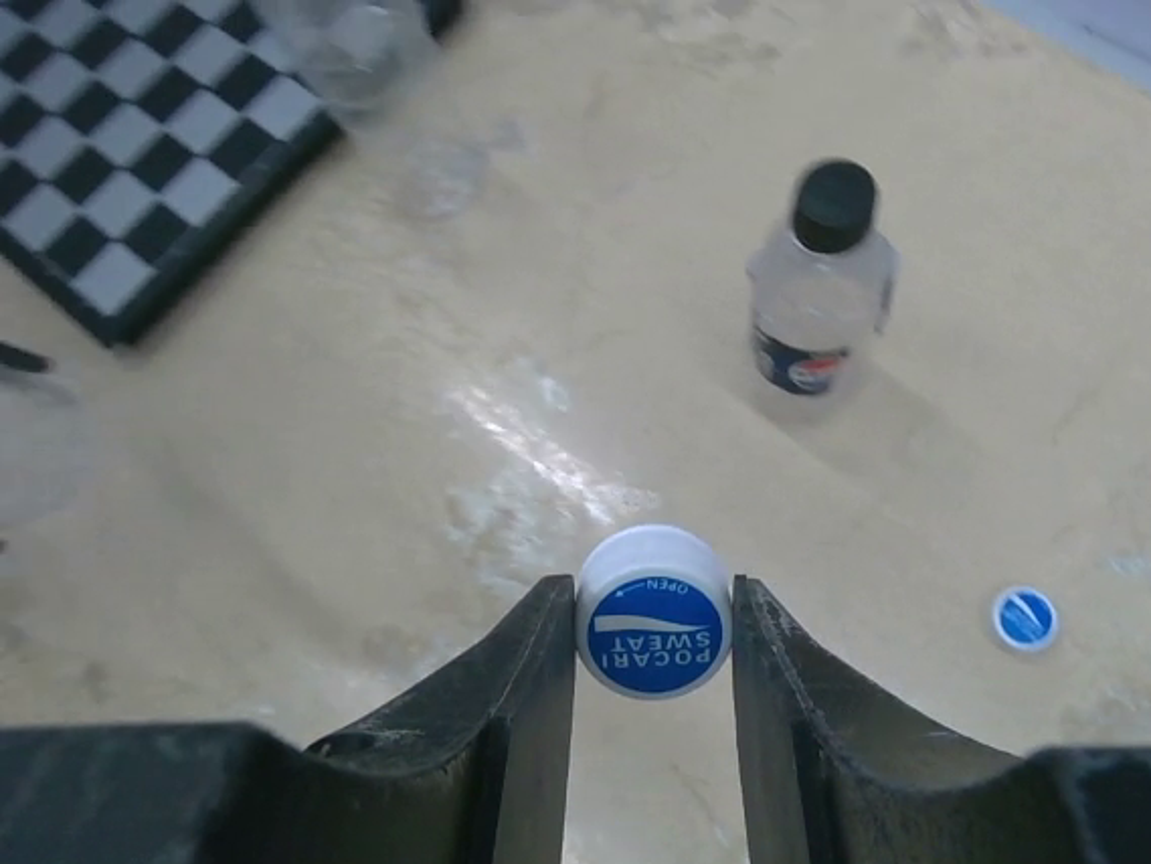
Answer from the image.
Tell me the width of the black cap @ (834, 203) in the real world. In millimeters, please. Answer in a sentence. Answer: The width of the black cap @ (834, 203) is 28 mm.
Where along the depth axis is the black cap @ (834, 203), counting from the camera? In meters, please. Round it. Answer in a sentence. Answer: The black cap @ (834, 203) is at a depth of 0.28 m.
